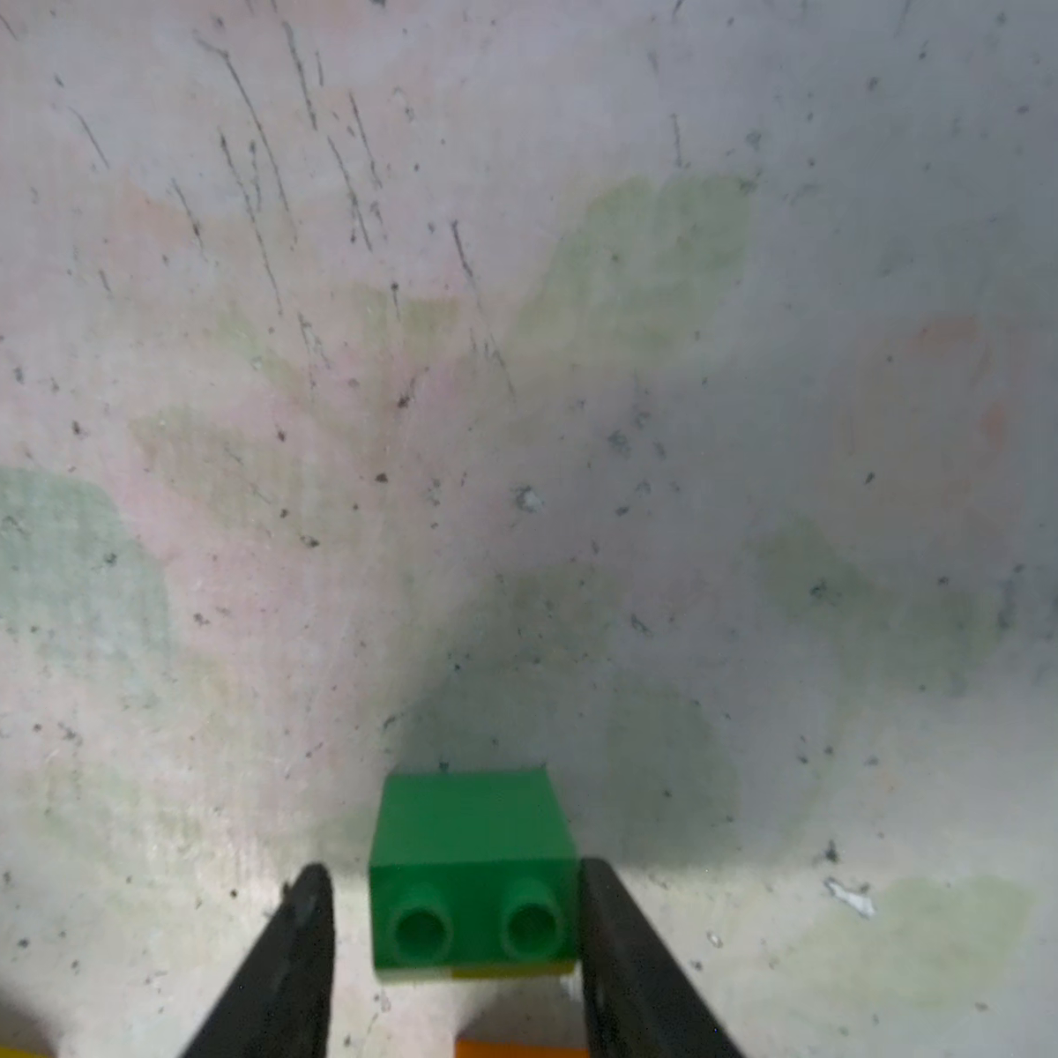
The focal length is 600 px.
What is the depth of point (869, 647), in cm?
11.6
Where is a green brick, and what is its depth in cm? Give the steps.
Location: (471, 861)
Edge pixels: (370, 877), (578, 869)
Size in the image = √((578 − 370)² + (877 − 869)²) = 208 px
Real size ≈ 3.0 cm
Depth = focal length × real size / size in the image = 600 × 3.0 / 208 = 8.7 cm
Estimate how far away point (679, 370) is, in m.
0.11
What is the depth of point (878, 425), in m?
0.11
